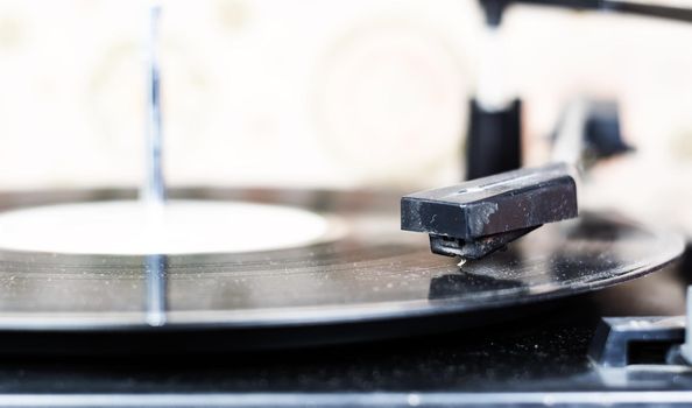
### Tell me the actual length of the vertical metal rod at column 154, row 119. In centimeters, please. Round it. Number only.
5

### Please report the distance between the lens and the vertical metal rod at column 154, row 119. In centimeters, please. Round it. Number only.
36

